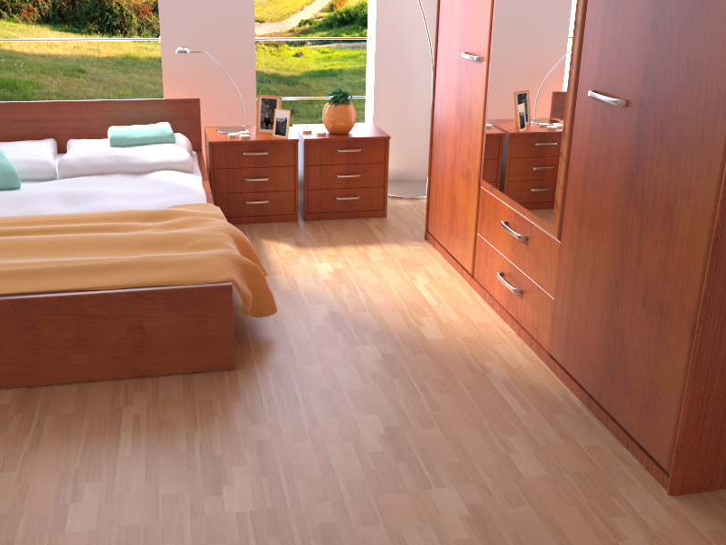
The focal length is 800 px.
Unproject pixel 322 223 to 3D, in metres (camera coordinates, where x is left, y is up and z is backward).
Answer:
(0.20, 0.25, -4.04)

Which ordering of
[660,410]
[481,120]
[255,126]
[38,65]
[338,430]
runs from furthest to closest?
[38,65] > [255,126] > [481,120] > [338,430] > [660,410]

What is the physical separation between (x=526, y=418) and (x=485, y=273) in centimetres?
91

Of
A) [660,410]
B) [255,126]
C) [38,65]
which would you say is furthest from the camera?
[38,65]

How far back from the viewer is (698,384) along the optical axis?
193 cm

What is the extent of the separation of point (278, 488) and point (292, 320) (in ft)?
3.28

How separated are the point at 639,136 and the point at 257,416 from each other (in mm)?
1294

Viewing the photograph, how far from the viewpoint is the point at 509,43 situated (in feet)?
9.08

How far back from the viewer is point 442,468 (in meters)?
2.12

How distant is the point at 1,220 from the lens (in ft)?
9.40

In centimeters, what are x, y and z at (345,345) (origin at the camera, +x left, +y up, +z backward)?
(6, -25, -277)

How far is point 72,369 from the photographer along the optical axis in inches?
96.4

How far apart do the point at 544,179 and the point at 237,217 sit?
1.84 meters

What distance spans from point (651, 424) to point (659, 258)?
1.43 feet

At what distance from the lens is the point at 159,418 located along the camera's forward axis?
2.30 meters

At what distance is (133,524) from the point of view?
187 centimetres

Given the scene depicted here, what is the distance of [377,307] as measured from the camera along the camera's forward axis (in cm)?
307

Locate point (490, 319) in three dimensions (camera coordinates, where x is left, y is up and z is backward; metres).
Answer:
(-0.47, -0.17, -3.00)

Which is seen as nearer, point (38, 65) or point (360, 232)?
point (360, 232)

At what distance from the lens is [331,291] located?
321 centimetres

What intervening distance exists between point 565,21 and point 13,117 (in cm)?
286

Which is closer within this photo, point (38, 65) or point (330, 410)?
point (330, 410)

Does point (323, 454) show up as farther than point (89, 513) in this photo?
Yes
